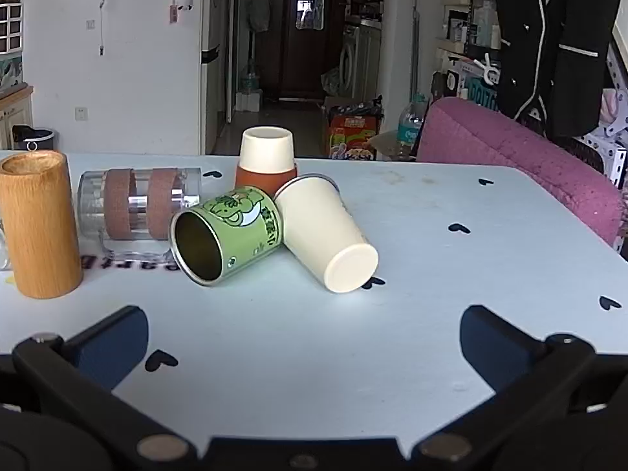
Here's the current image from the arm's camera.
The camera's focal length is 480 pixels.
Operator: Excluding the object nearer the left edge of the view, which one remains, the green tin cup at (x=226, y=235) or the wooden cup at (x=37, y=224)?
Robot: The green tin cup
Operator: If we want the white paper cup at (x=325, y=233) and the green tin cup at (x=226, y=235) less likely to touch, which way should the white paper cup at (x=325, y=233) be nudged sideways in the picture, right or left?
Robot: Right
